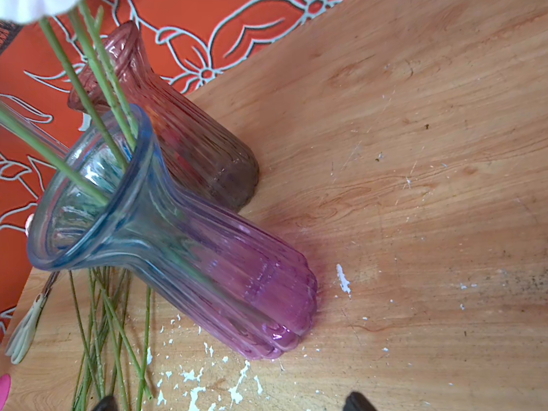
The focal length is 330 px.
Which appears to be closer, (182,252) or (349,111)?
(182,252)

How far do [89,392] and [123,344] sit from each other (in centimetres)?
7.5

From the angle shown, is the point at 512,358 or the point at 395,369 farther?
the point at 395,369

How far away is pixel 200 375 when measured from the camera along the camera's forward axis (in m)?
0.336

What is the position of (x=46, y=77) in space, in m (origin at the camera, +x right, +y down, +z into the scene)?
(-0.504, -0.265, 0.683)

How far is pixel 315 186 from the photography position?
0.381 meters

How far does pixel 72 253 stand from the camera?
0.464 feet

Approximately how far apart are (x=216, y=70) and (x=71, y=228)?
0.536 meters

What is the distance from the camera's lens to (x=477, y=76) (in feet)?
1.132

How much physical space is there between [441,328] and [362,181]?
14.9 centimetres

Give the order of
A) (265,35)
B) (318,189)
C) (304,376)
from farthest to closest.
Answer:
(265,35) > (318,189) > (304,376)

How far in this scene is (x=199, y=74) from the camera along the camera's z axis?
66.5cm

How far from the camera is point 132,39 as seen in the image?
0.284 meters

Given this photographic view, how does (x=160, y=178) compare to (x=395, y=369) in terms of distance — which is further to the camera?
(x=395, y=369)

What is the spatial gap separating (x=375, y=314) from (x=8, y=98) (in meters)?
0.912

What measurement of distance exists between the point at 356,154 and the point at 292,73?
0.198 metres

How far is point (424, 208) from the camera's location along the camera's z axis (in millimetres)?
305

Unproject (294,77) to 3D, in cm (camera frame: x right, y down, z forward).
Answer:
(2.6, -17.6, 50.1)

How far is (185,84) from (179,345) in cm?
51.0

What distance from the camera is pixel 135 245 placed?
168 millimetres

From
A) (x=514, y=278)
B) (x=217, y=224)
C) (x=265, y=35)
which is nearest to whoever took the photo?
(x=217, y=224)

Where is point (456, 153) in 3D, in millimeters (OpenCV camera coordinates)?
(158, -42, 317)

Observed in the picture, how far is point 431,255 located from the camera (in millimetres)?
283
